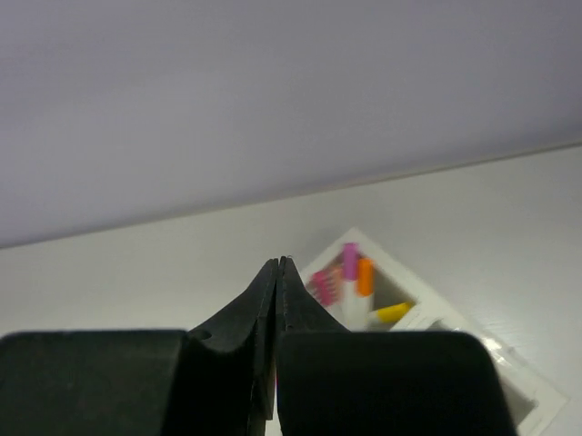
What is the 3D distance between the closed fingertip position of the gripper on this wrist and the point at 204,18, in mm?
269

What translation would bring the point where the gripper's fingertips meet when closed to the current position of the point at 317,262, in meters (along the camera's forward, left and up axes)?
(0.159, -0.027, -0.017)

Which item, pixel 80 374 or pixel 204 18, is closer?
pixel 80 374

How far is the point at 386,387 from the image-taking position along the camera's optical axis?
0.100 ft

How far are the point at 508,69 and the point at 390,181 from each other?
0.611ft

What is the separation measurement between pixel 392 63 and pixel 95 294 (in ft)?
1.624

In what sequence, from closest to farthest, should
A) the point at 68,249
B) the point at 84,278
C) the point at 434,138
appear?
the point at 434,138, the point at 84,278, the point at 68,249

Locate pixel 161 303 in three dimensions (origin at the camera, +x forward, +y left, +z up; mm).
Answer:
(480, 176, -112)

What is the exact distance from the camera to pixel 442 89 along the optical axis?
0.387 meters

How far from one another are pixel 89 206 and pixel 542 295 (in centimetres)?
60.9

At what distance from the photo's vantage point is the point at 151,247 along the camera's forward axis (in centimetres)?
54.0

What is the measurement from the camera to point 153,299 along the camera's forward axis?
0.488 meters

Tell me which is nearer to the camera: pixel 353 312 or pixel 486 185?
pixel 353 312

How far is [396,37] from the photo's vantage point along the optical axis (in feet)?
1.102

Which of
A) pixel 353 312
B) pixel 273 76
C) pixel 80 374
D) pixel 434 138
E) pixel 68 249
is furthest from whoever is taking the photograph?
pixel 68 249

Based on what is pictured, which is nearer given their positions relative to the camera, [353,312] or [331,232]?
[353,312]

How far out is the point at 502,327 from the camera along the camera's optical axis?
14.24 inches

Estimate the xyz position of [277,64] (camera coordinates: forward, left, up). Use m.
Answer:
(0.356, 0.015, 0.156)

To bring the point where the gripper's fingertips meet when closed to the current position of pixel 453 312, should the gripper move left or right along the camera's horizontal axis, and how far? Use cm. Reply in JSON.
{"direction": "right", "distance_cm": 12.2}

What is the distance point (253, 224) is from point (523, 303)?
33.9 centimetres

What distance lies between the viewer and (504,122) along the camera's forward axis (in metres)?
0.429

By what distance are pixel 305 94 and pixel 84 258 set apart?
433 millimetres

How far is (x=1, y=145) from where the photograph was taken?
0.438m

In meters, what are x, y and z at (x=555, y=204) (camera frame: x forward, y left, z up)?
(0.416, -0.307, 0.019)

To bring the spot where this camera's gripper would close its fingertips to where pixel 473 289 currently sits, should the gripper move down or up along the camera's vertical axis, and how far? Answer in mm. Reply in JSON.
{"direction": "down", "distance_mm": 56}

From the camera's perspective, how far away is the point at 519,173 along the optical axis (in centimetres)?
45.0

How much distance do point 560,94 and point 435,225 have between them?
7.75 inches
